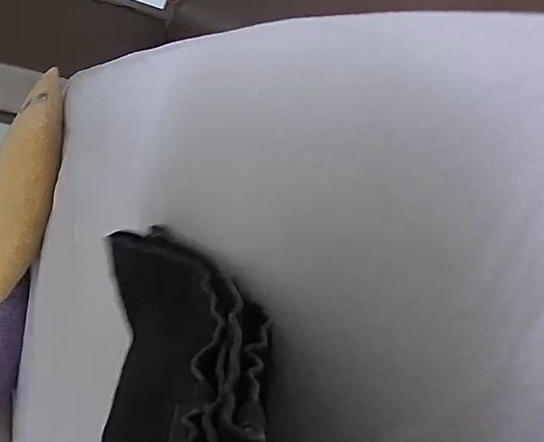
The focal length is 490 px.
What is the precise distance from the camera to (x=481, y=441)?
0.325ft

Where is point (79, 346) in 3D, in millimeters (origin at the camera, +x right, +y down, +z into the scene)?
(-202, 130, 474)

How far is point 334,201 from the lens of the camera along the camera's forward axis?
16.7cm

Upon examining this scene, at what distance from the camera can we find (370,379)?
135 mm

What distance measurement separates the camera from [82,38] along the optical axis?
97.10 inches

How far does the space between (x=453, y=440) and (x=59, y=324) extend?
59.0 centimetres

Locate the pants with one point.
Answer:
[216, 329]

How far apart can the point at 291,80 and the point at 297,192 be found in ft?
0.182

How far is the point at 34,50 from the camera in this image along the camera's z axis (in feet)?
7.360

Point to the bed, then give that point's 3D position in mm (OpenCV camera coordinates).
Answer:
(534,258), at (61, 7, 101)

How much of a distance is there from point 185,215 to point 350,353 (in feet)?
0.519

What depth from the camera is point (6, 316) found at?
1.010 metres

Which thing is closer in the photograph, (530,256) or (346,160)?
(530,256)

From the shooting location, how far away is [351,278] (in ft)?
0.499

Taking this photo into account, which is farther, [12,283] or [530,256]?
[12,283]

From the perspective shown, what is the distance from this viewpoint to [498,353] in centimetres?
10.3

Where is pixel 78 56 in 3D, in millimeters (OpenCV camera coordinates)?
(-1005, -920, 2390)

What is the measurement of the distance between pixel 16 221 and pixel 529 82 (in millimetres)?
931

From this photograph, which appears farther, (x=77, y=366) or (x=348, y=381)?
(x=77, y=366)
